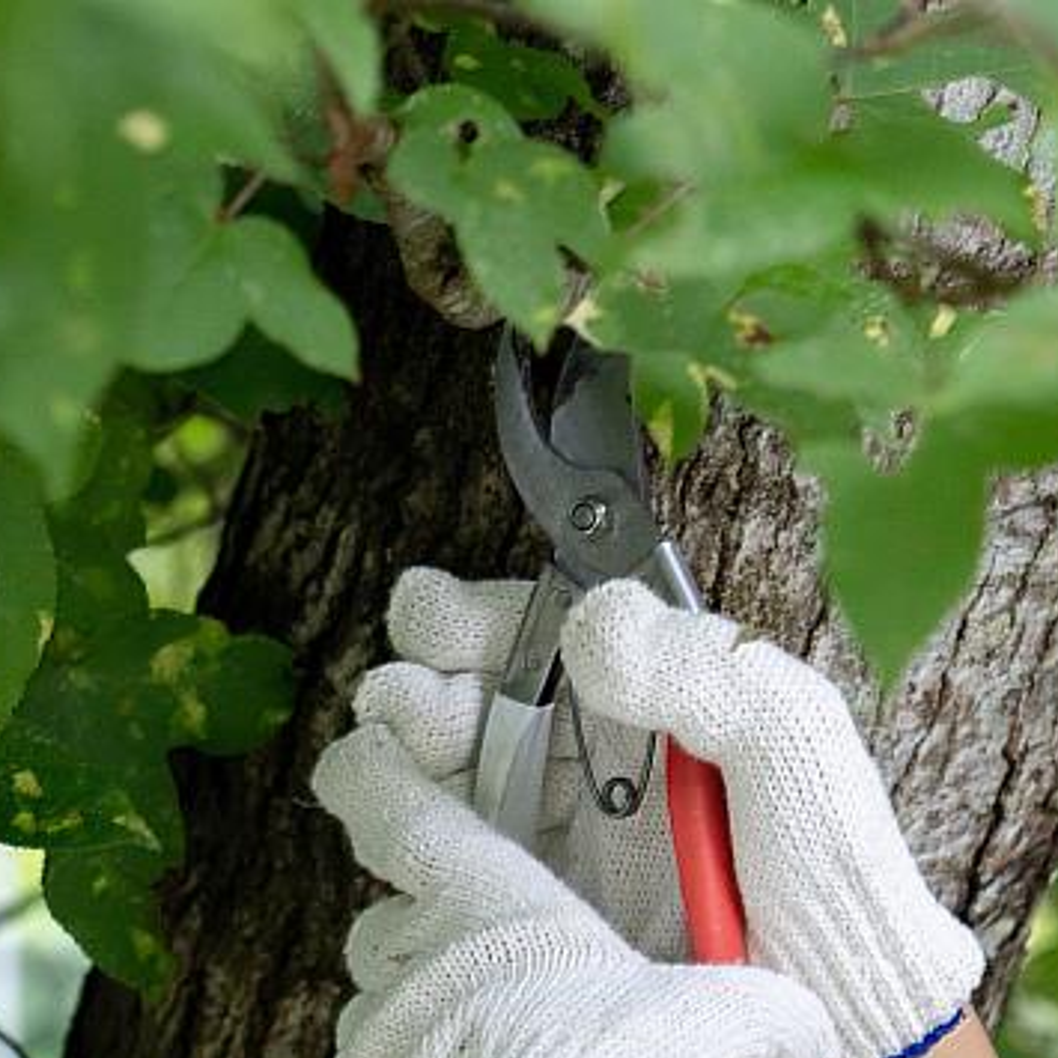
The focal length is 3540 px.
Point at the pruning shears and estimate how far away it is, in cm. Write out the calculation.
Pixel: (594, 552)
Edge pixels: (511, 332), (695, 958)
Size in pixels = √((695 − 511)² + (958 − 332)²) = 652 px
Physical size ≈ 18.0 cm
Distance from the camera = focal length × physical size / size in pixels = 3540 × 18.0 / 652 = 97.7 cm
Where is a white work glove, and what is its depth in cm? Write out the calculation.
Pixel: (770, 785)
Edge pixels: (412, 570), (955, 1017)
Size in pixels = √((955 − 412)² + (1017 − 570)²) = 703 px
Physical size ≈ 19.0 cm
Distance from the camera = focal length × physical size / size in pixels = 3540 × 19.0 / 703 = 95.7 cm
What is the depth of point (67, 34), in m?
0.523
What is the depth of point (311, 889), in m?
1.067
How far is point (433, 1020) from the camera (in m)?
0.970
